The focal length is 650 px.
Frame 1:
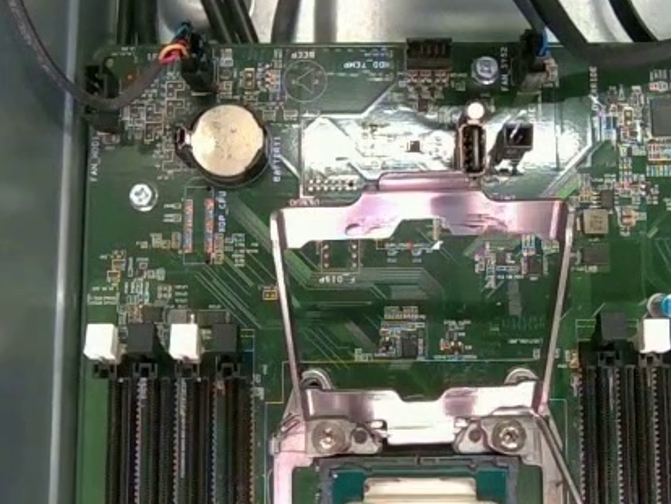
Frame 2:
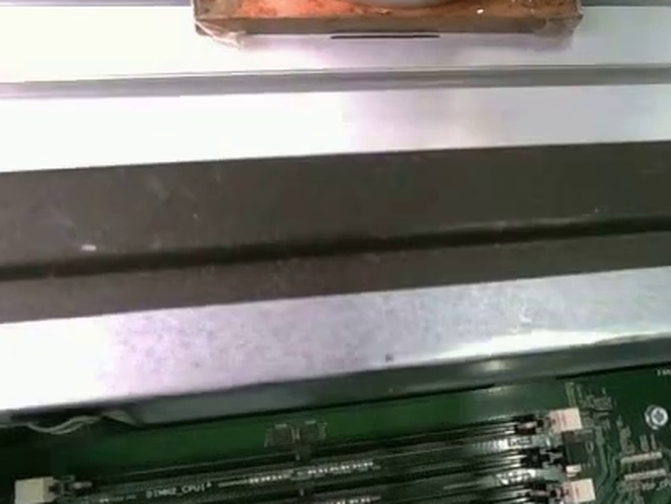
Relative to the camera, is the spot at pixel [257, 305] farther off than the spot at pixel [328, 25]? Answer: no
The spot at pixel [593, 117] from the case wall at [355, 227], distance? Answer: about 241 millimetres
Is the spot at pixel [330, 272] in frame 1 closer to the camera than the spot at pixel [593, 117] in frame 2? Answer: yes
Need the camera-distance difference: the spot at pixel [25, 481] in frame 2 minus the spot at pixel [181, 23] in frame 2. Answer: about -92 millimetres
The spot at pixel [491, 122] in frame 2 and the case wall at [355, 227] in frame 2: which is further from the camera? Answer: the spot at pixel [491, 122] in frame 2
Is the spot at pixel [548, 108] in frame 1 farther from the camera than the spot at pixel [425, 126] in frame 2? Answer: no
